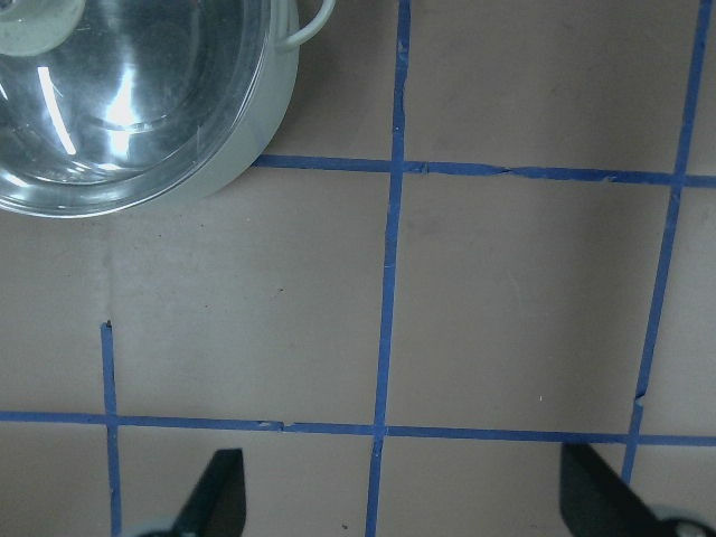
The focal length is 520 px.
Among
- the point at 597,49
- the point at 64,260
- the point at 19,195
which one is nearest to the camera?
the point at 19,195

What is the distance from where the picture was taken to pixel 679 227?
0.44m

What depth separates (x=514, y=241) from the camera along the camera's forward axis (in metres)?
0.44

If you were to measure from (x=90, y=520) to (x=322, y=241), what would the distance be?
0.35 m

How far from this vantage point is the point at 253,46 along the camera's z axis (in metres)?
0.29

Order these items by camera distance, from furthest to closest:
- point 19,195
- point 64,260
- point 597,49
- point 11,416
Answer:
1. point 11,416
2. point 64,260
3. point 597,49
4. point 19,195

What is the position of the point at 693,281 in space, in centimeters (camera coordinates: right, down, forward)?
(29.0, 1.1, 45.2)

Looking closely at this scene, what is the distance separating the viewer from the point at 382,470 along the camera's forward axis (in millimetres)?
485

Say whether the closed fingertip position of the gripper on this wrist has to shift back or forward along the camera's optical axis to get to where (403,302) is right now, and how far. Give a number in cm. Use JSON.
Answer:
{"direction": "forward", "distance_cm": 29.2}

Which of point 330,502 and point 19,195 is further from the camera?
point 330,502

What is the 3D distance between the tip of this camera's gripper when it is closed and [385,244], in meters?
0.29

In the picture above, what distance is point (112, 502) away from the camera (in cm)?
48.9

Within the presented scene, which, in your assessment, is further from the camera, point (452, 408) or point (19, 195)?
point (452, 408)

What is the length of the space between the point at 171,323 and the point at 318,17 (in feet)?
0.94

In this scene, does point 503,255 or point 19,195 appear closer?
point 19,195

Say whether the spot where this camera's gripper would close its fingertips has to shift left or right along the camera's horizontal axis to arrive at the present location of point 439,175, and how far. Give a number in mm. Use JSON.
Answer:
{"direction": "right", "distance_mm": 53}

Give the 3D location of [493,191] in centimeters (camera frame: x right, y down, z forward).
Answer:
(11.1, -6.4, 43.4)

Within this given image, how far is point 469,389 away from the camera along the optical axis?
0.47 metres

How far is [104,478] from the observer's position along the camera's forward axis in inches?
19.04

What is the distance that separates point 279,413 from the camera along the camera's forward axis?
1.550ft

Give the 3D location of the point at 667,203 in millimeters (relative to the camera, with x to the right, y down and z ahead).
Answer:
(259, -55, 438)

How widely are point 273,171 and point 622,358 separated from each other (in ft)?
1.14

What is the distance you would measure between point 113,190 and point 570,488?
28.1 centimetres

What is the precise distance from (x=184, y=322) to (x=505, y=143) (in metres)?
0.31

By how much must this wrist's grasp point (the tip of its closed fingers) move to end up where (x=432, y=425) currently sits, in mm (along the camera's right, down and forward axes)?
(54, 86, 317)

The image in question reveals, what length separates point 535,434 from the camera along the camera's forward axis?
0.48 meters

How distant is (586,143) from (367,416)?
301 millimetres
